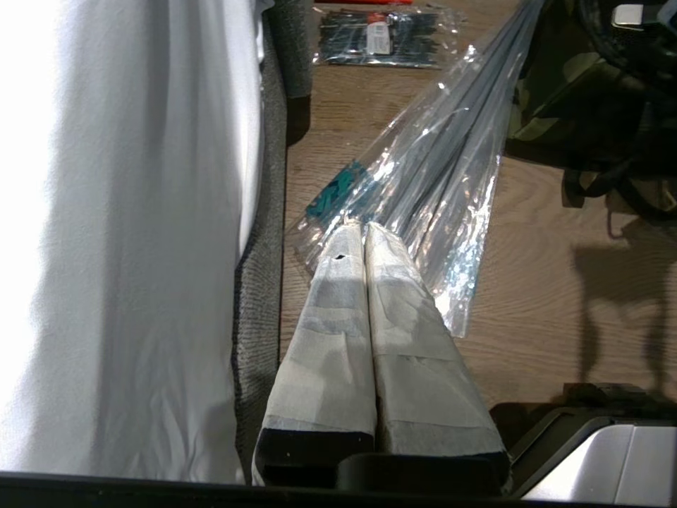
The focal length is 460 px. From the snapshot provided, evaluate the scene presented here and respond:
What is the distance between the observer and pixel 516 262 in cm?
69.1

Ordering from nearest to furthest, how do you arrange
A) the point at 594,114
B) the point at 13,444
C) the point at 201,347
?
1. the point at 13,444
2. the point at 201,347
3. the point at 594,114

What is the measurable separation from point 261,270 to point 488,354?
410mm

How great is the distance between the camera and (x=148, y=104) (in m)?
0.172

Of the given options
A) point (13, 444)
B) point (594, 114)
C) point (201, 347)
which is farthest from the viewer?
point (594, 114)

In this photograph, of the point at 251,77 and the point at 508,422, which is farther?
the point at 508,422

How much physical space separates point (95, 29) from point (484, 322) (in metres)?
0.632

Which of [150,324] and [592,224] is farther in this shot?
[592,224]

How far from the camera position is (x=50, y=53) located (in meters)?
0.134

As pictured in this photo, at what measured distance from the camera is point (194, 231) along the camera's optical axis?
22.8 centimetres

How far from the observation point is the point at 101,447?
0.518 feet

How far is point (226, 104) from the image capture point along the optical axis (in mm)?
275

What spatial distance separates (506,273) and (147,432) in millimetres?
595

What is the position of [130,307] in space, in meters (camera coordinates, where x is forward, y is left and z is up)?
(0.175, 0.081, -0.021)

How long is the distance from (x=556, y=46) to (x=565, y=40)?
0.014 metres

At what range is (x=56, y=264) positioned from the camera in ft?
0.455

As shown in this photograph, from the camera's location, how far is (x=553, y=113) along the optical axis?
1.980ft

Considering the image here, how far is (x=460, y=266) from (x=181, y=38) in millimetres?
544

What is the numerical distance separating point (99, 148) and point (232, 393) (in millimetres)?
213

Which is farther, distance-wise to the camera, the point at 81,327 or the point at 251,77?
the point at 251,77

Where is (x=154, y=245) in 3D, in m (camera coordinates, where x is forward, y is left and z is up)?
(0.188, 0.077, 0.004)

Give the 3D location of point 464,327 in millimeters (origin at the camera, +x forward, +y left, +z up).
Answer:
(668, -177, -105)

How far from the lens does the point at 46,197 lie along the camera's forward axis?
136 millimetres
